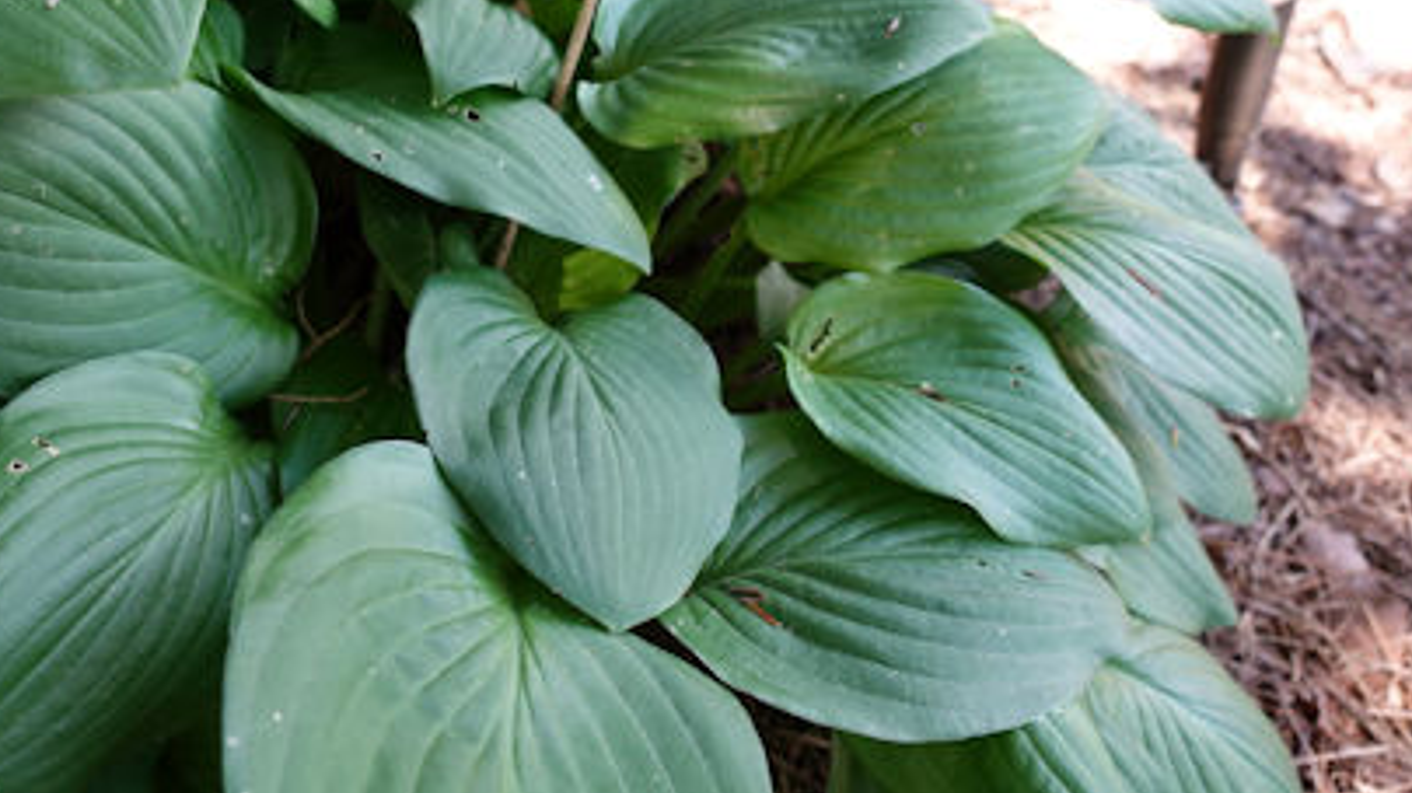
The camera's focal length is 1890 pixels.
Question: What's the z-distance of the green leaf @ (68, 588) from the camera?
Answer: The green leaf @ (68, 588) appears at a camera distance of 0.779 m.

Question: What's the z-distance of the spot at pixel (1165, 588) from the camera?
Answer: The spot at pixel (1165, 588) appears at a camera distance of 0.962 m.

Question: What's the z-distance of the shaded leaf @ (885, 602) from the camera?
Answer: The shaded leaf @ (885, 602) appears at a camera distance of 0.842 m.

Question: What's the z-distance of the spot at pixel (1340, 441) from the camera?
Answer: The spot at pixel (1340, 441) appears at a camera distance of 1.227 m.

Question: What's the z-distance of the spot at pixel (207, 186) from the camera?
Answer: The spot at pixel (207, 186) appears at a camera distance of 0.900 m.

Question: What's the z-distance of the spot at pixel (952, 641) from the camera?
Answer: The spot at pixel (952, 641) appears at a camera distance of 0.829 m.

